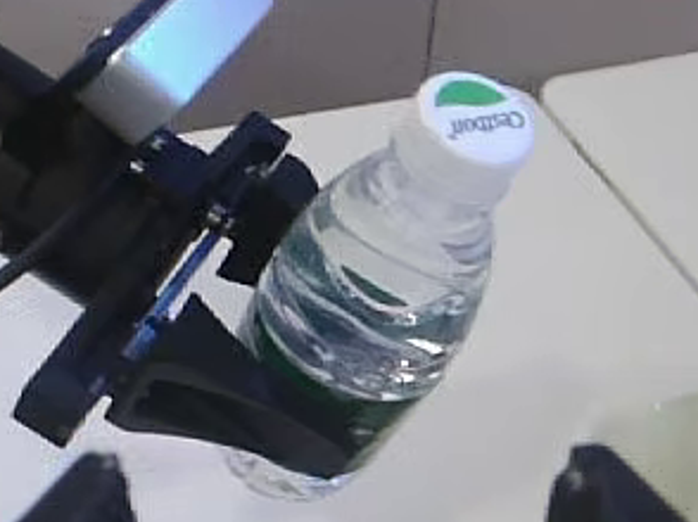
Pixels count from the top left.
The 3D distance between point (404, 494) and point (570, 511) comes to 555 millimetres.
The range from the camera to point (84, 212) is 403 millimetres.
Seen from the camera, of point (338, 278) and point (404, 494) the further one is point (404, 494).
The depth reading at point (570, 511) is 108 millimetres.
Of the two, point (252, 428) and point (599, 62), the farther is point (599, 62).
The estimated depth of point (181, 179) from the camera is 423 millimetres.
